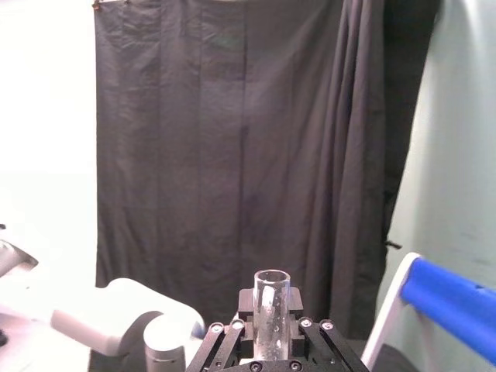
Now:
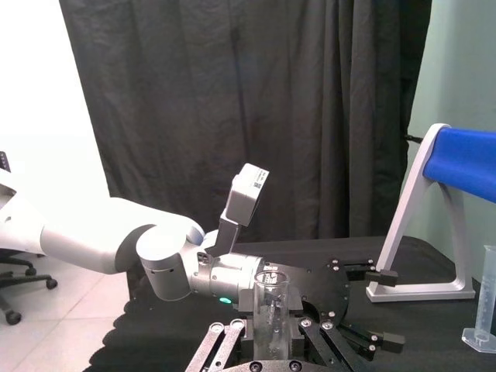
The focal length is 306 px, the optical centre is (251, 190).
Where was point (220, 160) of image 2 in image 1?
[212, 238]
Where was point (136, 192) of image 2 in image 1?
[126, 255]
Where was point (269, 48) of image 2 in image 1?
[272, 146]
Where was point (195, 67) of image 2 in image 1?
[205, 151]
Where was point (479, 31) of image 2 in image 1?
[448, 165]
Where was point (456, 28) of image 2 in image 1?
[430, 157]
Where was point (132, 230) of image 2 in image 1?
[138, 316]
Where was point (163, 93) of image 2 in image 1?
[171, 168]
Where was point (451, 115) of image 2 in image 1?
[426, 229]
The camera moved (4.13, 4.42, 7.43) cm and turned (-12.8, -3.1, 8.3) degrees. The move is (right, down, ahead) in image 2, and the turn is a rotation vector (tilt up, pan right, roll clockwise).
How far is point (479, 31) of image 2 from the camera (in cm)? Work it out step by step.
In image 1: (448, 165)
Lens distortion: small
Without the rotation = (448, 165) rotated by (12.8, 3.1, -8.3) degrees = (473, 58)
Disparity in y = 58 − 31 = 27 px
Pixels from centre = 58 − 190 = -132 px
Depth = (focal length × move down − pixels from centre × move ahead) ÷ disparity = (306 × 4.42 − (-132) × 7.43) ÷ 27 = (1352.52 − (-980.76)) ÷ 27 = 2333.28 ÷ 27 = 86.4 cm
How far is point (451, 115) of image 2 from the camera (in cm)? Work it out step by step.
In image 1: (426, 229)
Lens distortion: small
Without the rotation = (426, 229) rotated by (12.8, 3.1, -8.3) degrees = (449, 133)
Disparity in y = 133 − 115 = 18 px
Pixels from centre = 133 − 190 = -57 px
Depth = (focal length × move down − pixels from centre × move ahead) ÷ disparity = (306 × 4.42 − (-57) × 7.43) ÷ 18 = (1352.52 − (-423.51)) ÷ 18 = 1776.03 ÷ 18 = 98.7 cm
